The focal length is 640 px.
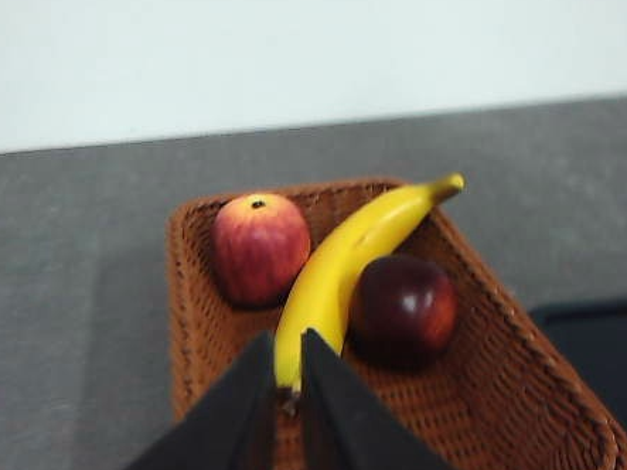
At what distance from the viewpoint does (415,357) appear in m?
0.384

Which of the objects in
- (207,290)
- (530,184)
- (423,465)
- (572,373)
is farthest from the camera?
(530,184)

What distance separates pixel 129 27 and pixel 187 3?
0.068 meters

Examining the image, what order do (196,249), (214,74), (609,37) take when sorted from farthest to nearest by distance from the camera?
(609,37), (214,74), (196,249)

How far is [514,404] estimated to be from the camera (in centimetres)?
35.0

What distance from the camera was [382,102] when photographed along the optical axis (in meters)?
0.794

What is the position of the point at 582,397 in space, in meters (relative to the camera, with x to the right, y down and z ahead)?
(0.126, 0.076, 0.315)

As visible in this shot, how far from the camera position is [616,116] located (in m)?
0.798

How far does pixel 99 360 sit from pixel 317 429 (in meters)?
0.361

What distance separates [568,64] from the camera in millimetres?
826

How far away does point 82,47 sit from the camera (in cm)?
67.6

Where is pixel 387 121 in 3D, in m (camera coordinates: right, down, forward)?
(0.091, -0.141, 0.792)

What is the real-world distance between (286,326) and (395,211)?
121 millimetres

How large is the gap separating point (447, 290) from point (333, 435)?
0.309 m

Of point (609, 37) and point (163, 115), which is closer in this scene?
point (163, 115)

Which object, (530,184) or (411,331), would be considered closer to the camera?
(411,331)

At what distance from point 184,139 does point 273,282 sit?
36.7 cm

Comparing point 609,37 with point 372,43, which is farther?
point 609,37

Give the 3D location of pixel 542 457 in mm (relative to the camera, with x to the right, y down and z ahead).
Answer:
(111, 108, 326)

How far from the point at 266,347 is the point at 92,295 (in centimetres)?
40.4

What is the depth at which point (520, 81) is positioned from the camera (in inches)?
32.36

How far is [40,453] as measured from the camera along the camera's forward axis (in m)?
0.362

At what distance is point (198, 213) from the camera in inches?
18.87
